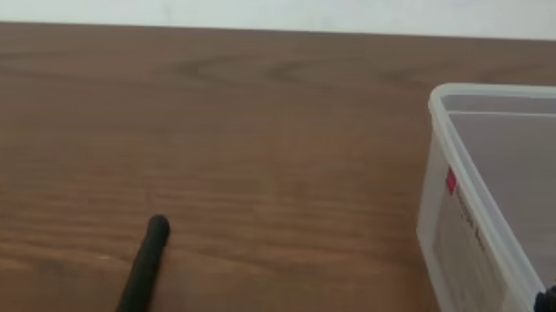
What depth does the camera see the spot at pixel <284, 223> at? 0.363 metres
distance from camera to the spot at pixel <201, 202>? 0.374 metres
Give the depth of the spot at pixel <451, 62> relative to the camera. 0.576 metres
I'd like the distance from the camera to the spot at pixel <69, 205>. 0.360 metres
Work out which of the spot at pixel <311, 262> and the spot at pixel <25, 76> is closer to the camera. The spot at pixel <311, 262>
camera to the spot at pixel <301, 145> distance pls 0.436 metres
